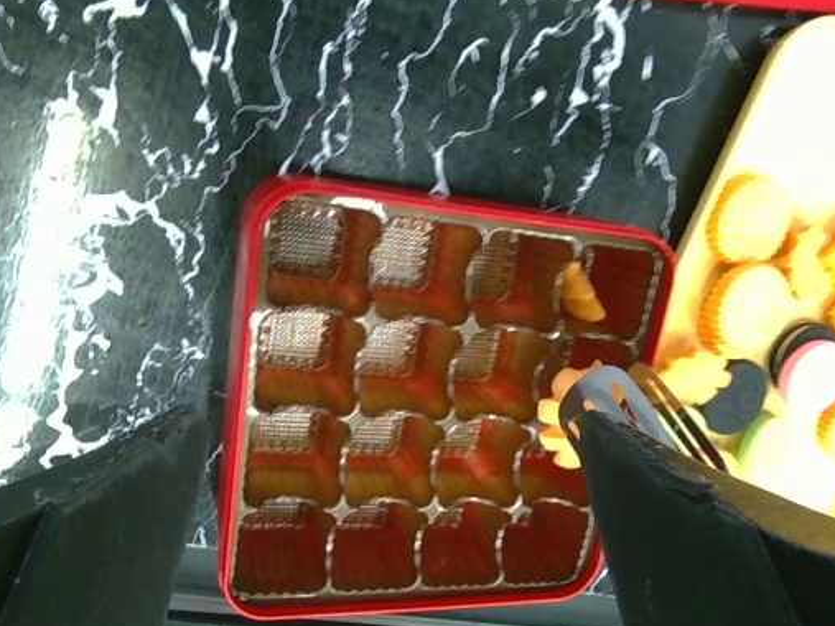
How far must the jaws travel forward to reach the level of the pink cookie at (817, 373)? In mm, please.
146 millimeters
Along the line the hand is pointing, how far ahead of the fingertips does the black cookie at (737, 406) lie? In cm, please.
13 centimeters
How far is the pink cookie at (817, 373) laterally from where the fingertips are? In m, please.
Right 0.24 meters
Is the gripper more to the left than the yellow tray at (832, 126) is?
Yes
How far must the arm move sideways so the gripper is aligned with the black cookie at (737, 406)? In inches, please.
Right 8 inches
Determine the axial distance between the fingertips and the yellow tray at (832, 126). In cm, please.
23 centimeters
